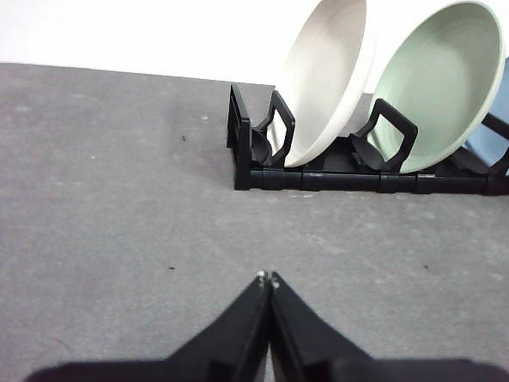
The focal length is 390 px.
tcp to the rack @ (x=333, y=171) along the approach axis, how far
=> ~31 centimeters.
How far left or right should I steer the arm to line up with the rack @ (x=333, y=171)?
=> Right: 7 centimeters.
